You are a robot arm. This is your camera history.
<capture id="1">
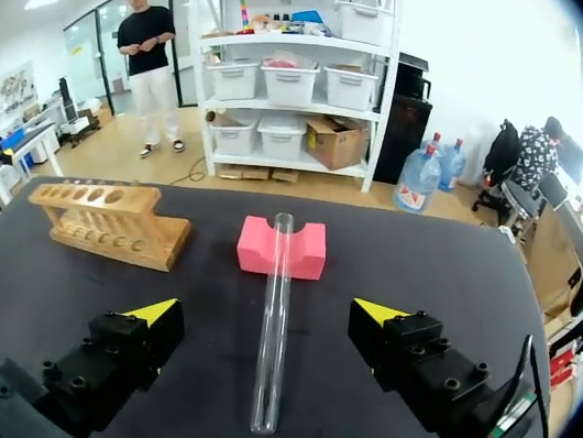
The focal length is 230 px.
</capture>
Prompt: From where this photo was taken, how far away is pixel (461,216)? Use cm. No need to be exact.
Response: ~153cm

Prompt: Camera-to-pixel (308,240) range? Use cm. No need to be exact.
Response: ~21cm

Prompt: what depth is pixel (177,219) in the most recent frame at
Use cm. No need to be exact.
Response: ~25cm

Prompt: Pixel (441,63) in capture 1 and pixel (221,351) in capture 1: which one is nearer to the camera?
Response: Pixel (221,351) in capture 1

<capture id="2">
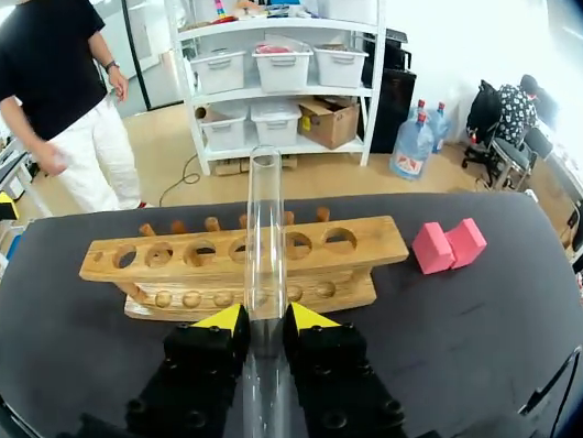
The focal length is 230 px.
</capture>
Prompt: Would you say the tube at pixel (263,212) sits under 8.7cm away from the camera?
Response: No

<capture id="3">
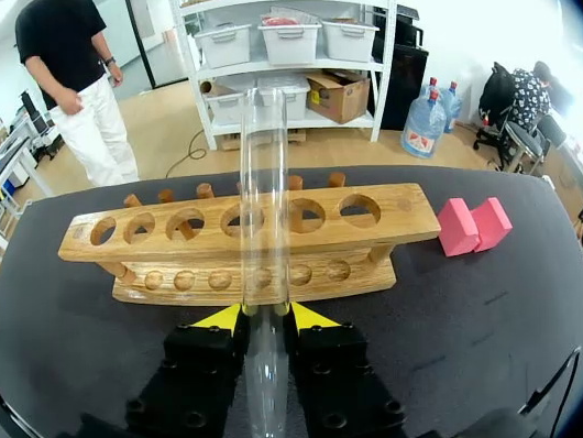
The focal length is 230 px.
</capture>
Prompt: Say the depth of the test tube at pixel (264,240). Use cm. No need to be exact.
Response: ~9cm

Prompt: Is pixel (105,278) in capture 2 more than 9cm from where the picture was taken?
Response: Yes

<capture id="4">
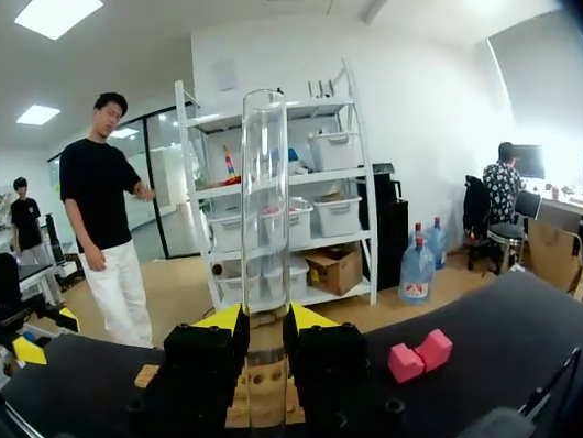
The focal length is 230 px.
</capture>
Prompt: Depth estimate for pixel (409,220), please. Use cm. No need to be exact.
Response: ~203cm

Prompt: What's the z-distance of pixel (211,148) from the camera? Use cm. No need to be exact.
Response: ~175cm

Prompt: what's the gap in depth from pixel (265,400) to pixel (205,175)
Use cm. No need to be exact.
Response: ~168cm

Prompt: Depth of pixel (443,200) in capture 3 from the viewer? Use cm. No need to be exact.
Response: ~23cm

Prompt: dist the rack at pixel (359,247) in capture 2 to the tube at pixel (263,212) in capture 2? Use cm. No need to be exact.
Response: ~7cm

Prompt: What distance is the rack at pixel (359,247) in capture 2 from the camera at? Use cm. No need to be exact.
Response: ~14cm

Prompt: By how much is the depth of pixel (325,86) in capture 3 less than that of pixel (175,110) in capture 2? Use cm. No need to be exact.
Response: 137cm

